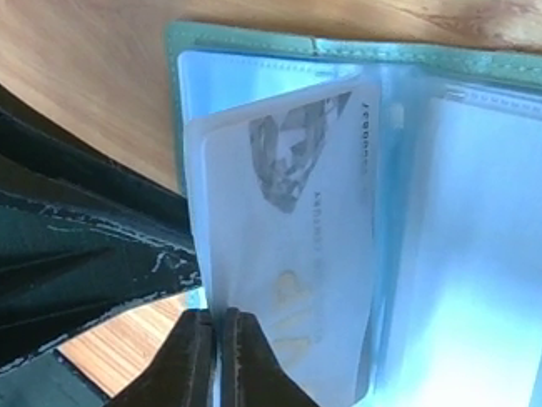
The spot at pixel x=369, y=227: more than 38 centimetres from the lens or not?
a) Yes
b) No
b
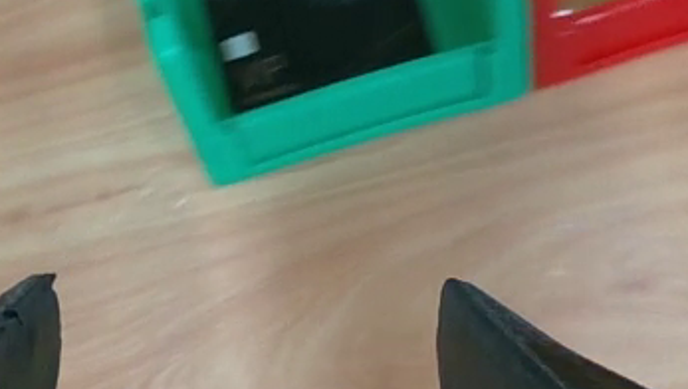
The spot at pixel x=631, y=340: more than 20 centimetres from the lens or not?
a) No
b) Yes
b
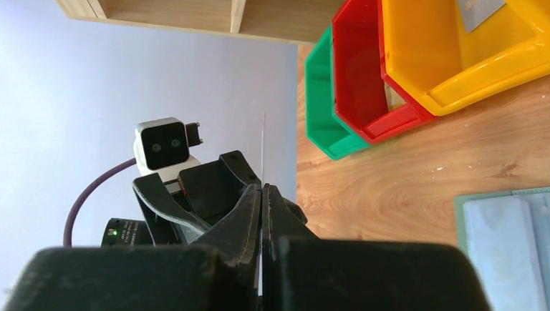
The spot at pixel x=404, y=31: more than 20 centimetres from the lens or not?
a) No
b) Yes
b
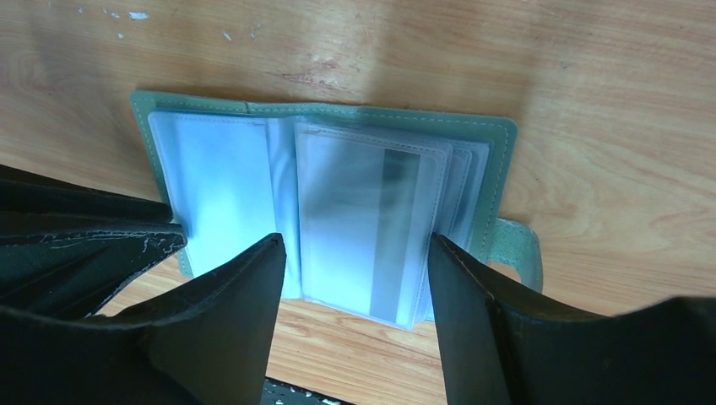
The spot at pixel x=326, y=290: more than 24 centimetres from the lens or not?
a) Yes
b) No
b
